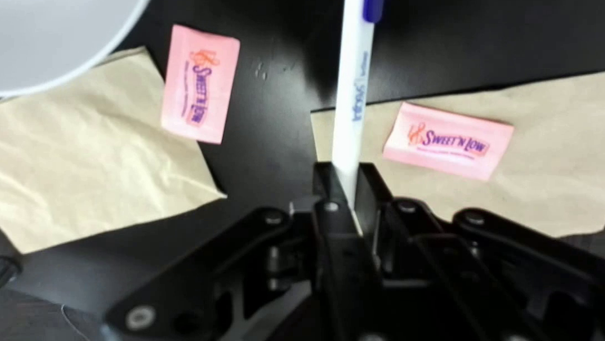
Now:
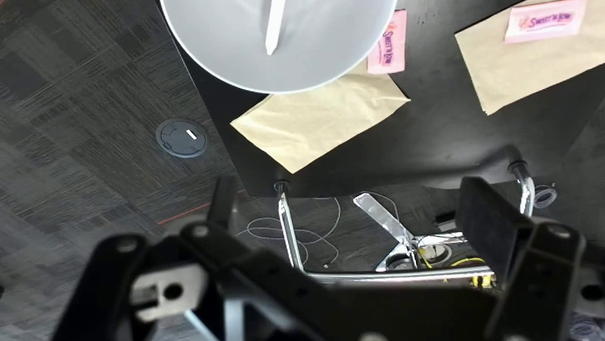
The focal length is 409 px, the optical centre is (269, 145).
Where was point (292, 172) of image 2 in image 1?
[22, 251]
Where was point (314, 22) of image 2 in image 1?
out of view
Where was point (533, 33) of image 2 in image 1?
[426, 156]
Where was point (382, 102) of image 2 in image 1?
[179, 185]
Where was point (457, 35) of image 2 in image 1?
[313, 117]
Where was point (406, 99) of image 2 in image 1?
[220, 194]
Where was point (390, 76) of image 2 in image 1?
[199, 146]
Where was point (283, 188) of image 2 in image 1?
[1, 272]
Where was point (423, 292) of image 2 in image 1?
on the gripper
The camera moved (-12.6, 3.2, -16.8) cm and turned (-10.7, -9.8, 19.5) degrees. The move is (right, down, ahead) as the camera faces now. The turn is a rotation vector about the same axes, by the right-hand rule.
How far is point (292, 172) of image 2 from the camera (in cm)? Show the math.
In image 1: (22, 251)
Lens distortion: small
Without the rotation = (22, 251) rotated by (10.7, 9.8, -19.5) degrees = (147, 225)
Shift in x = 147 − 292 = -145 px
Pixels from centre = 147 − 269 = -122 px
Depth = (focal length × move right − pixels from centre × move ahead) ÷ shift = (409 × (-12.6) − (-122) × (-16.8)) ÷ (-145) = (-5153.4 − 2049.6) ÷ (-145) = -7203 ÷ (-145) = 49.7 cm
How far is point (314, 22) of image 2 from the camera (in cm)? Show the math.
In image 1: out of view, so can't triangulate
Depth by eye ≈ 35.7 cm
